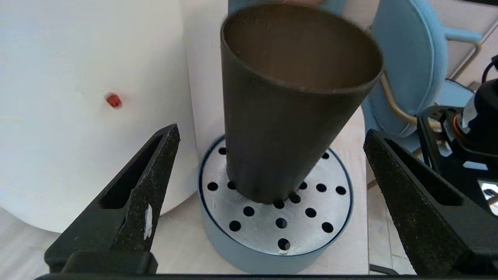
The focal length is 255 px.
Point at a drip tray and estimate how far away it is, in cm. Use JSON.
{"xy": [272, 249], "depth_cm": 16.5}
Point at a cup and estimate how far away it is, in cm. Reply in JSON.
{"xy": [288, 101], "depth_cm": 10.3}
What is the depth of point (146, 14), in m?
0.109
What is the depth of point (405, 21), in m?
0.643
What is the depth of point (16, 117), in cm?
11.3
